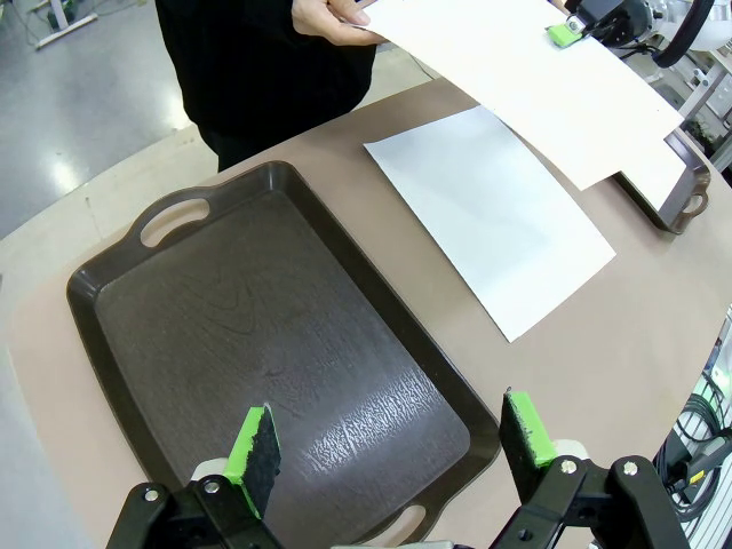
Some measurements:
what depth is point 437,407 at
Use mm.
Depth: 382 mm.

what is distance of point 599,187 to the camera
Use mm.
544 mm.

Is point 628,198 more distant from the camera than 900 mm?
No

